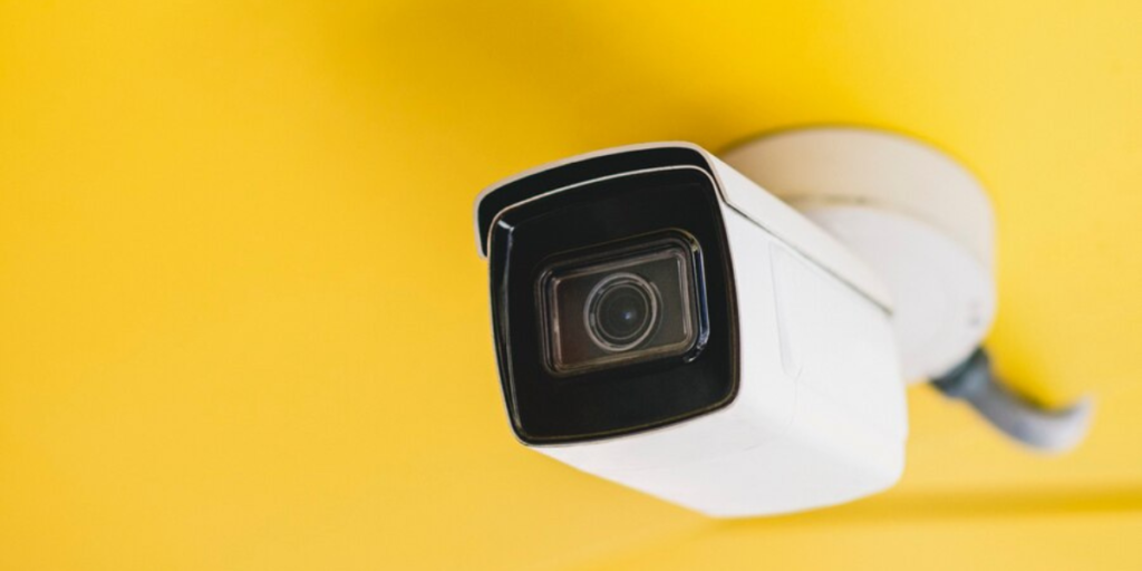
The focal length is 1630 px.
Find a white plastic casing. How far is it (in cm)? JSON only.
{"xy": [783, 383], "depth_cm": 56.9}
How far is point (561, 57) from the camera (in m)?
0.653
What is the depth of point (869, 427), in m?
0.634
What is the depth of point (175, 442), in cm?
79.6
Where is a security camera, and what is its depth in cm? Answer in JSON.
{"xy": [704, 330], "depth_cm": 56.0}
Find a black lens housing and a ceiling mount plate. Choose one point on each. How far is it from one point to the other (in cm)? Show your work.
Black lens housing: pixel (603, 230), depth: about 58.0 cm
Ceiling mount plate: pixel (893, 229), depth: about 71.8 cm
Offset across the image: about 13.1 cm
Depth offset = 71.8 - 58.0 = 13.8 cm
Distance = sqrt(offset across the image^2 + depth offset^2) = sqrt(13.1^2 + 13.8^2) = 19.0 cm
